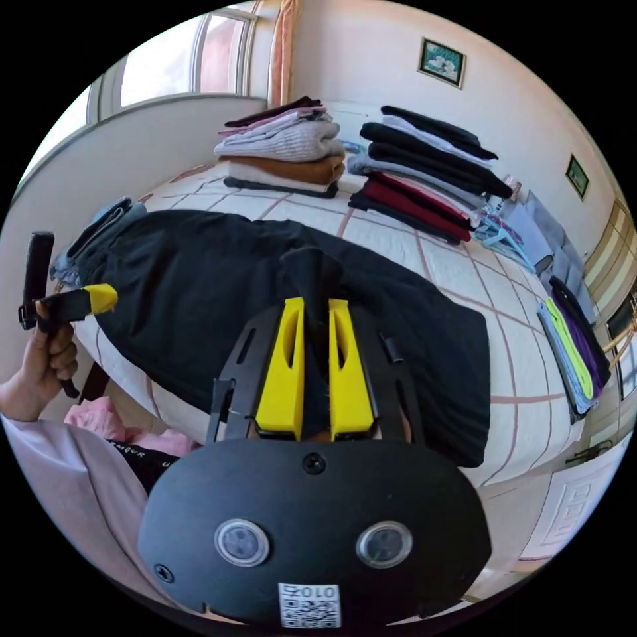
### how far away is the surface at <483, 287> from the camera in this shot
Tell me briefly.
About 35.6 cm.

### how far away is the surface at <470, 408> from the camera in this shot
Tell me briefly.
About 18.4 cm.

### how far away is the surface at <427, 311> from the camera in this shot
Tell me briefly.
About 24.0 cm.

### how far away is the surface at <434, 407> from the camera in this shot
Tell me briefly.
About 18.1 cm.

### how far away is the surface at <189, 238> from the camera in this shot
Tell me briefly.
About 26.5 cm.

